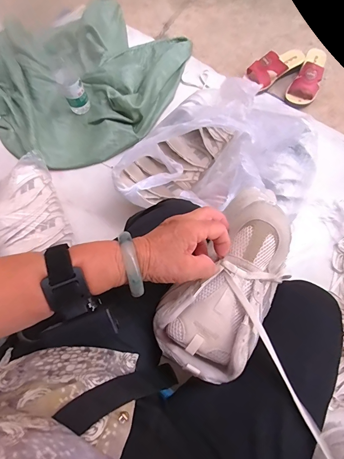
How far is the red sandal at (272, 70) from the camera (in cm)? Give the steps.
Endpoints: (253, 81), (297, 49)
Physical size ≈ 17.5 cm
Size in the image = √((297 − 253)² + (81 − 49)²) = 54 px
Focal length ≈ 310 px
Depth = focal length × physical size ÷ size in the image = 310 × 17.5 ÷ 54 = 100.5 cm
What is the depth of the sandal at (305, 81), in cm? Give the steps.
Endpoints: (323, 50), (293, 105)
Physical size ≈ 19.7 cm
Size in the image = √((323 − 293)² + (105 − 50)²) = 63 px
Depth = focal length × physical size ÷ size in the image = 310 × 19.7 ÷ 63 = 96.9 cm
